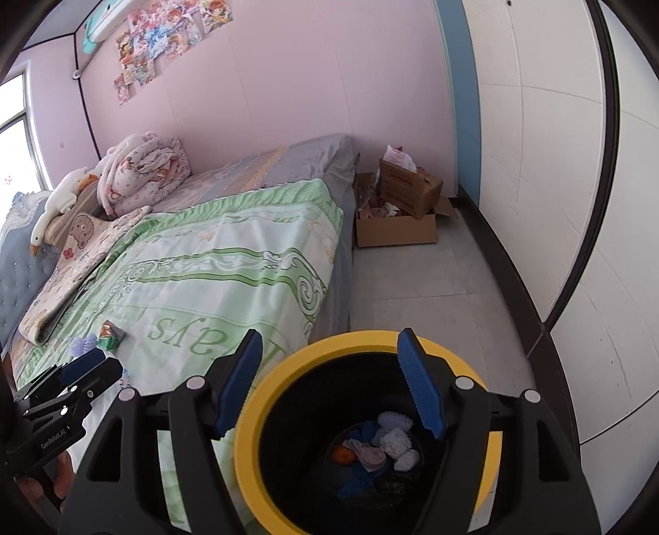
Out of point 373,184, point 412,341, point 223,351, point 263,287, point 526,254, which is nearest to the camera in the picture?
point 412,341

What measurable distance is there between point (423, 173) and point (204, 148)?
145.3 centimetres

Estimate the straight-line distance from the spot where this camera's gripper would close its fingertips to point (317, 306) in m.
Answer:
0.351

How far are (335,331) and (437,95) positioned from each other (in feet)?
4.448

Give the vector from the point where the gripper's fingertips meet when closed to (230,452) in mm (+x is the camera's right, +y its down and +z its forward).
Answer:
(-108, 160, 69)

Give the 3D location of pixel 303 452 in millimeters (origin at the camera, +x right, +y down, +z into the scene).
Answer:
(-44, 297, 324)

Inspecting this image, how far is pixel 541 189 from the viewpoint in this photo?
516 millimetres

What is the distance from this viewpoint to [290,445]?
28.5 cm

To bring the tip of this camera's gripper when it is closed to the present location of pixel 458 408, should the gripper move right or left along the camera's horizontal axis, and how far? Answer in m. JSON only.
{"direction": "right", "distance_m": 0.040}

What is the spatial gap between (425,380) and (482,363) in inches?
33.16

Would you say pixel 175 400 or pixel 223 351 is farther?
pixel 223 351

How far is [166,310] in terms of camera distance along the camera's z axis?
390 mm

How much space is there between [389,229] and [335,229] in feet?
2.327

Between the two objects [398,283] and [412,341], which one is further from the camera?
[398,283]

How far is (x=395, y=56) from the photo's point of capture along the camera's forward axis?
38.82 inches

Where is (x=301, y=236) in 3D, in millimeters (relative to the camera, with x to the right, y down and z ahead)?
(-61, -61, 511)

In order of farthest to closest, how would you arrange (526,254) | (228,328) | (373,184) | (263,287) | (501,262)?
(373,184) → (501,262) → (526,254) → (263,287) → (228,328)

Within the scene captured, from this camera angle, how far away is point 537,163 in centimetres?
50.5

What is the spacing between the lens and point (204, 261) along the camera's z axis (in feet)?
1.631

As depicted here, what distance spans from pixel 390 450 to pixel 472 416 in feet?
1.236

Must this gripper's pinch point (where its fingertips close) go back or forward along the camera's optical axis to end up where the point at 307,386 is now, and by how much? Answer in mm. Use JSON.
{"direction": "forward", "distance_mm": 165}

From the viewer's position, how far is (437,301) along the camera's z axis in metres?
0.981

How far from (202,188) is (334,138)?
75.2 cm

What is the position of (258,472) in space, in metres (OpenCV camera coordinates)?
(-0.075, 0.213, 0.188)

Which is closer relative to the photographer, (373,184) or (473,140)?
(473,140)

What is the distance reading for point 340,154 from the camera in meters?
1.029

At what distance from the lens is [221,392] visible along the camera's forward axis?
7.3 cm
